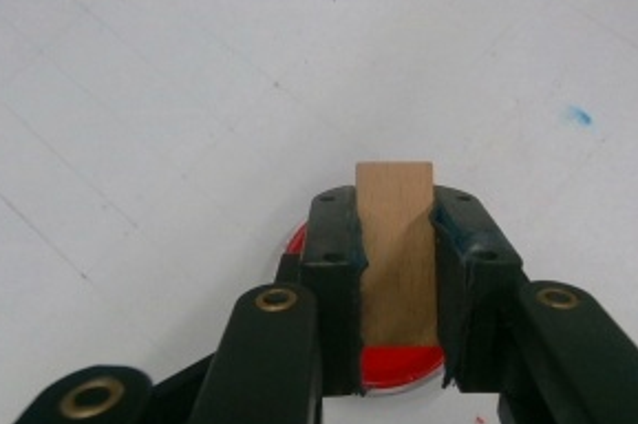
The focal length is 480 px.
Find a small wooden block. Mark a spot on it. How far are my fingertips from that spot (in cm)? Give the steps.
Where the fingertips would meet: pixel (387, 238), depth ≈ 10.8 cm
Small wooden block: pixel (394, 184), depth ≈ 10.3 cm
Forward = object depth - fingertip depth = 10.3 - 10.8 = -0.5 cm
Right of the fingertips ≈ 0.1 cm
Down from the fingertips ≈ -1.1 cm
Straight-line distance = sqrt(forward^2 + right^2 + down^2) = sqrt((-0.5)^2 + 0.1^2 + (-1.1)^2) = 1.2 cm
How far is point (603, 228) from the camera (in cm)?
20.0
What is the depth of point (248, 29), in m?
0.230
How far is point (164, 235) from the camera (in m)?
0.206
